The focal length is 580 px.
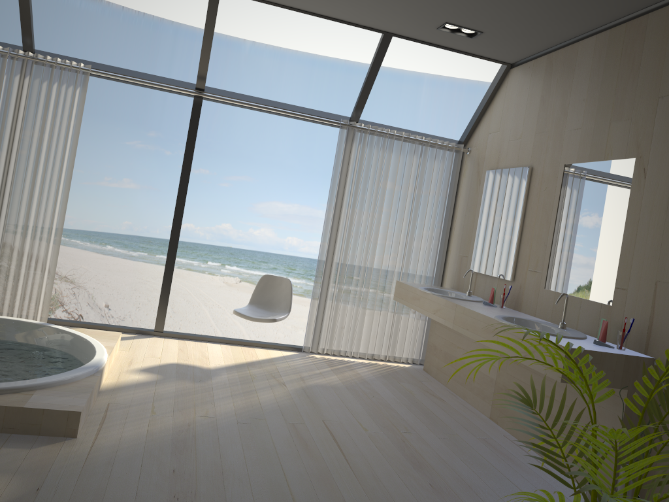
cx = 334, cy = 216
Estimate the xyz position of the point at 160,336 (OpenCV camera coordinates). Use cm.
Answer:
(-147, 102, 487)

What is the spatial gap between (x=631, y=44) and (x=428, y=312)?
227 centimetres

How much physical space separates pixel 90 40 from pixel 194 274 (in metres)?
6.19

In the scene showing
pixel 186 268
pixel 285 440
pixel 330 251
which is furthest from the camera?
pixel 186 268

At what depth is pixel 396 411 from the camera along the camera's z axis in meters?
3.91

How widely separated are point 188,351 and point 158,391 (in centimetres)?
102

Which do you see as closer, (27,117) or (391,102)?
(27,117)

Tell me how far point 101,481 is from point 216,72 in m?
13.6

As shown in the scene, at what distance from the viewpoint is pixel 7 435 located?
2.61 m

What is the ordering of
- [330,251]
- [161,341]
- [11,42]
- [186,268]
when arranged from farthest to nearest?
[186,268] > [11,42] > [330,251] > [161,341]

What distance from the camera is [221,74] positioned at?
49.2 feet

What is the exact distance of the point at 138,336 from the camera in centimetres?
477

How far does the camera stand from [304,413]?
357 centimetres

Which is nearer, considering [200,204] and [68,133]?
[68,133]

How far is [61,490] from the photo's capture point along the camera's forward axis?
222cm

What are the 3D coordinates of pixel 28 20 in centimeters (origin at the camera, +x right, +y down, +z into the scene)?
(-232, -148, 438)

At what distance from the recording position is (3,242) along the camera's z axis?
446cm

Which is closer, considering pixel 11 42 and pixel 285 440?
pixel 285 440

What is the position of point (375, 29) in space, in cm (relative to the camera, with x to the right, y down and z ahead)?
(32, -147, 457)

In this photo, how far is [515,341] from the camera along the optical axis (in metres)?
1.69

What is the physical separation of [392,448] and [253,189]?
40.7 feet

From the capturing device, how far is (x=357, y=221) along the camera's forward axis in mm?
5180

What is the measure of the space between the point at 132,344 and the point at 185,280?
1068 cm
